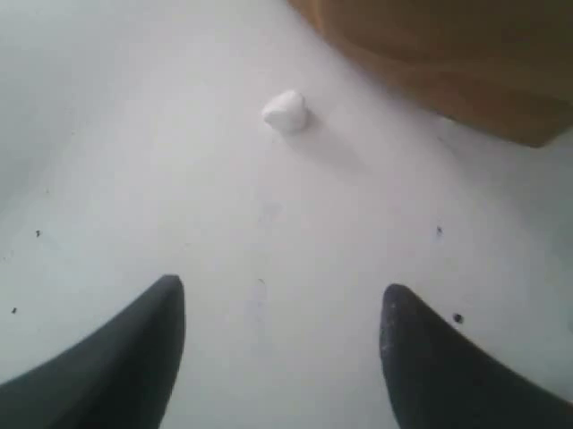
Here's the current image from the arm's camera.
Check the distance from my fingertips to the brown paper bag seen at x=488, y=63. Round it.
approximately 13 centimeters
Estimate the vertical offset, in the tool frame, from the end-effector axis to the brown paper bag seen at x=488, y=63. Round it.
up: 6 centimeters
